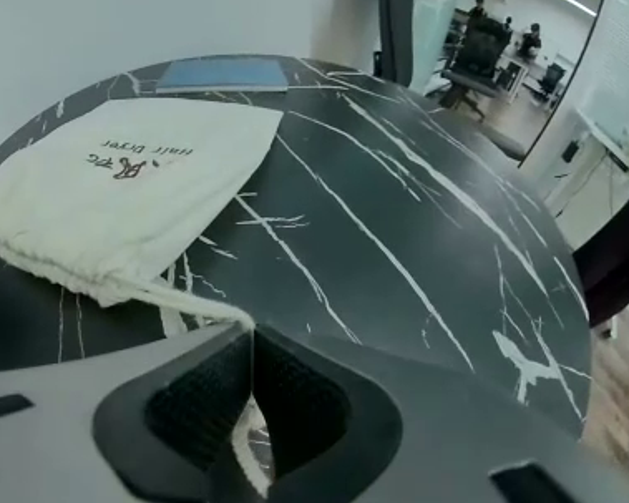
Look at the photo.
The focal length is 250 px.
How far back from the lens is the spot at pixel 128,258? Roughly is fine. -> 13 cm
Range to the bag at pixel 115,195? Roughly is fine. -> 15 cm
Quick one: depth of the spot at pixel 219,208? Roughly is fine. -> 19 cm
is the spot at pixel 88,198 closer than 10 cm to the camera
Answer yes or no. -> No
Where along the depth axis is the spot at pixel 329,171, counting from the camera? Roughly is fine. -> 25 cm
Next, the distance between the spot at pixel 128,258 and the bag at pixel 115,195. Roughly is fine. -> 6 cm
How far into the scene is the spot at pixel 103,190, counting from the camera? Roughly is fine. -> 15 cm
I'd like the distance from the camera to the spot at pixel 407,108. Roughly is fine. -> 38 cm
